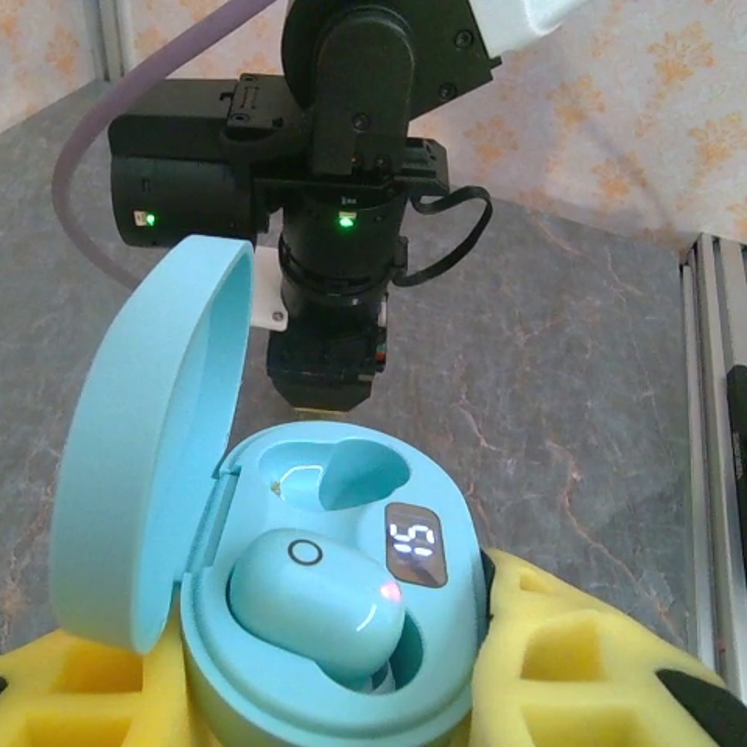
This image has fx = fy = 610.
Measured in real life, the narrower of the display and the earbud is the display.
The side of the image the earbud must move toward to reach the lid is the left.
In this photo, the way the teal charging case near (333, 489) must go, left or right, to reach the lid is left.
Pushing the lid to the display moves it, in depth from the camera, farther
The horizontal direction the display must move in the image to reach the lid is left.
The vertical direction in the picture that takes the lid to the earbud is down.
